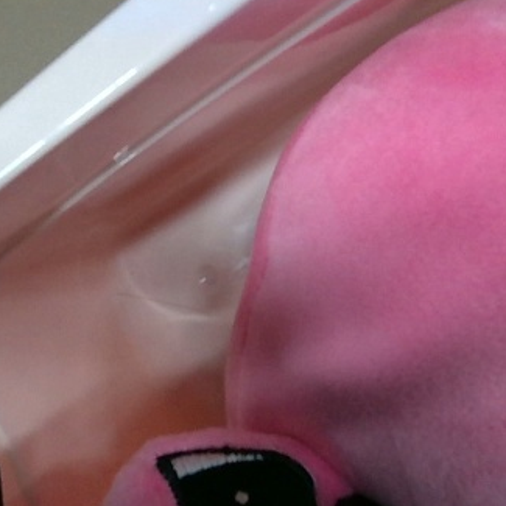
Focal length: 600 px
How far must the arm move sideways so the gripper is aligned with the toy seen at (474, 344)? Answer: right by 7 cm
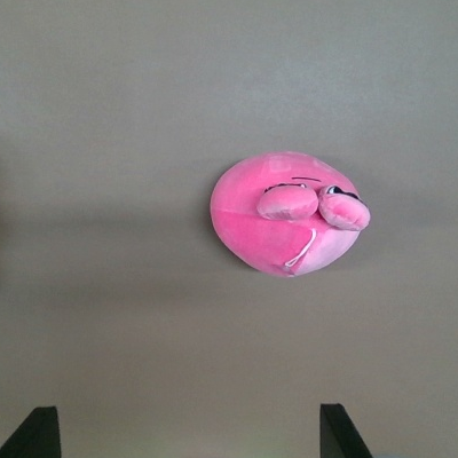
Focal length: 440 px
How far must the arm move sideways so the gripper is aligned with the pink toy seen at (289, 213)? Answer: right by 8 cm
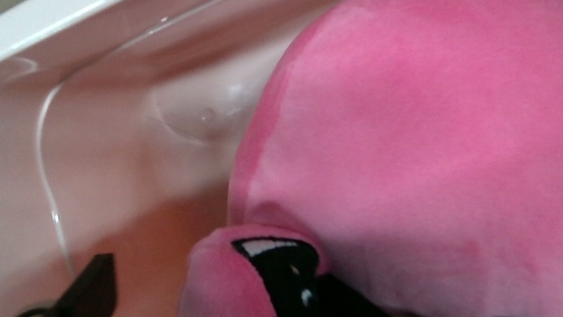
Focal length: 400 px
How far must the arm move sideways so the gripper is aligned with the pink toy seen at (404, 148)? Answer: right by 6 cm
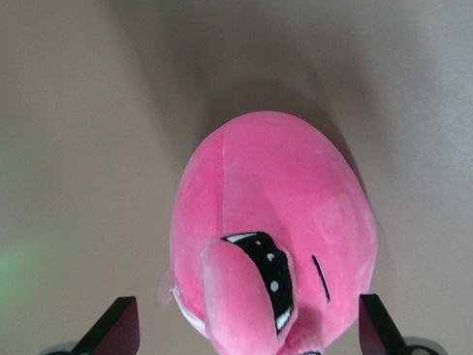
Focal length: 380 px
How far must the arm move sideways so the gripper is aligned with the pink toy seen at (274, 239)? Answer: right by 1 cm
